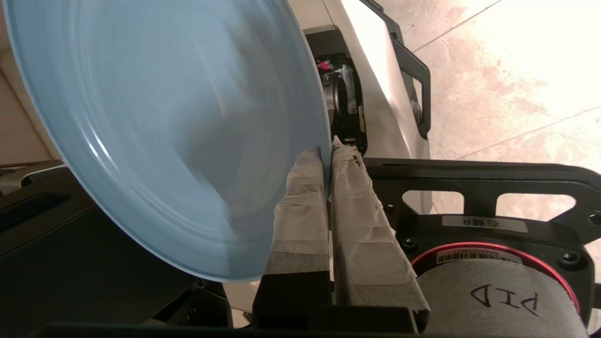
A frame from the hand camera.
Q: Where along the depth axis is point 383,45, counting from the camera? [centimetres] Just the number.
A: 61.2
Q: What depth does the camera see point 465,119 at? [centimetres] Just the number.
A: 83.8
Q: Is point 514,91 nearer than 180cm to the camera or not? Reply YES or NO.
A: YES
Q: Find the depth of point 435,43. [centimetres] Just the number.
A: 77.9
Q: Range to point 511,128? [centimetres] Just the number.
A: 80.7
